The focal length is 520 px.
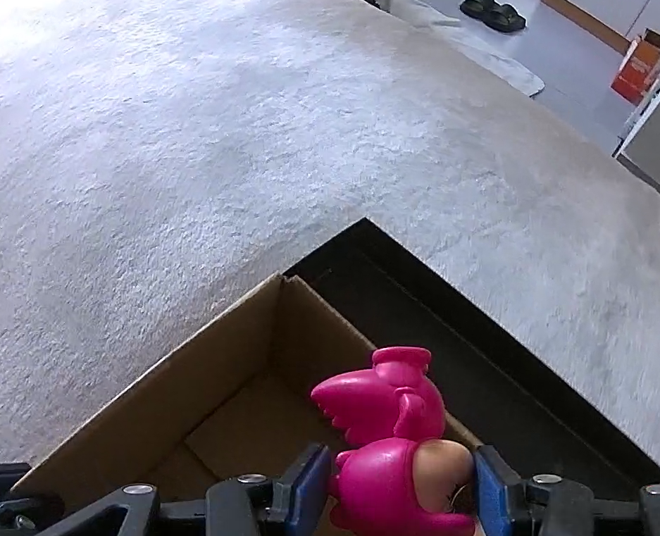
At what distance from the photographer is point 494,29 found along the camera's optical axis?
5.956 ft

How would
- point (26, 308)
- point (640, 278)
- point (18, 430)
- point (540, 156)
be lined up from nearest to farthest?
point (18, 430) → point (26, 308) → point (640, 278) → point (540, 156)

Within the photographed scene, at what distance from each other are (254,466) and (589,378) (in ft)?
0.862

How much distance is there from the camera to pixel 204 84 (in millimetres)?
486

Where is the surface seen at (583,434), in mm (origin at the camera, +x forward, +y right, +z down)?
(308, 168, 109)

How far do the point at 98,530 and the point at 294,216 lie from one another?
1.077ft

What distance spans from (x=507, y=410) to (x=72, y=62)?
531 mm

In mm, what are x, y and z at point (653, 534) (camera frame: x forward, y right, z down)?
(62, 49, 40)

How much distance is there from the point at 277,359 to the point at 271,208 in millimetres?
147

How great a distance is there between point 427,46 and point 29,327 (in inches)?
22.39

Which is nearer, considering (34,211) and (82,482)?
(82,482)

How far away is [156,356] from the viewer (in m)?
0.304

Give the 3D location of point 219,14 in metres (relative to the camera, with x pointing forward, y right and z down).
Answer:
(0.592, -0.144, -0.316)

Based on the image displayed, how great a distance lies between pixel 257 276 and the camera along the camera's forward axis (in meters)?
0.351

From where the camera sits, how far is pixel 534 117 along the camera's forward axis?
0.588 meters

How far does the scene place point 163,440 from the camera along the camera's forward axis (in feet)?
0.798

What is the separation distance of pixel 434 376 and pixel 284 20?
0.492 meters

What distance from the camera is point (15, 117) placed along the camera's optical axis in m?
0.415

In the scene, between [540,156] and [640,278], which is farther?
[540,156]

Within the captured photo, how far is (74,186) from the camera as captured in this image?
372 millimetres

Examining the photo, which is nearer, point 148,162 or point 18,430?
point 18,430

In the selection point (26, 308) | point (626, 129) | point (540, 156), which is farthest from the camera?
point (626, 129)

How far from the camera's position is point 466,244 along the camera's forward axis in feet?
1.393
